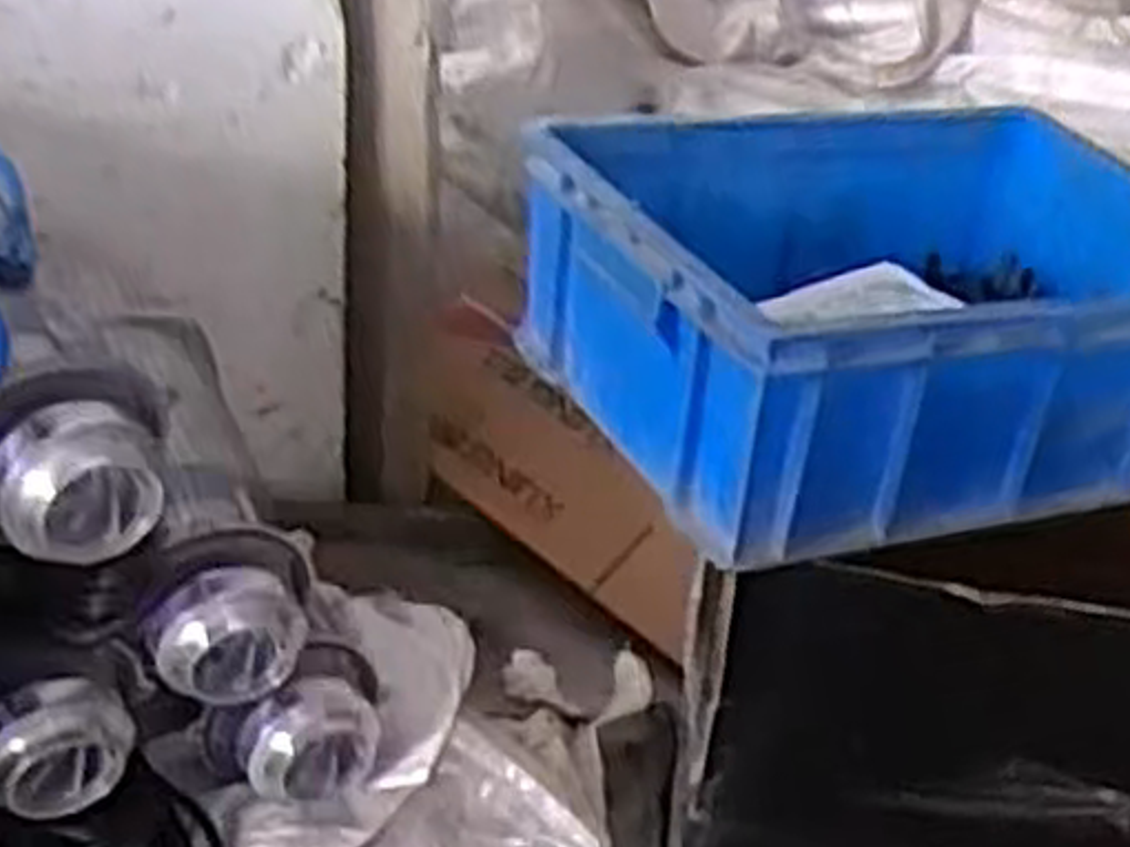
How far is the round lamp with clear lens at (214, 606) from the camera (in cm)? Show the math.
Endpoints: (225, 529), (225, 709)
Actual size: about 11.0 cm
Size in the image = 709 - 529 = 180 px
Focal length: about 1610 px
Distance = focal length * actual size / size in the image = 1610 * 11.0 / 180 = 98.4 cm
